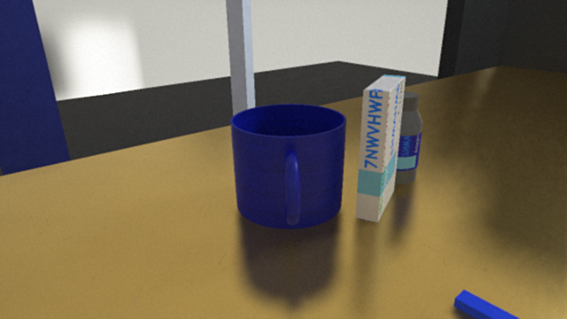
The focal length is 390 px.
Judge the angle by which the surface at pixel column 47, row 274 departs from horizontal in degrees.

About 0°

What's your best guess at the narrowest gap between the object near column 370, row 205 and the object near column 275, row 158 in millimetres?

About 16 millimetres

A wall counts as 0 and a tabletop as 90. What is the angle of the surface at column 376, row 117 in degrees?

About 0°

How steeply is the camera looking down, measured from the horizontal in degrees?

About 22°

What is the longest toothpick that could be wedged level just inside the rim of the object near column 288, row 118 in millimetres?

About 96 millimetres

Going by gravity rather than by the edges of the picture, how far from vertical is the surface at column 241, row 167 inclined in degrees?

About 1°

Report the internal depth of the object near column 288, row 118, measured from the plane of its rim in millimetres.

About 76 millimetres

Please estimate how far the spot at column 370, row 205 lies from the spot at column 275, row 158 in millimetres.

About 93 millimetres

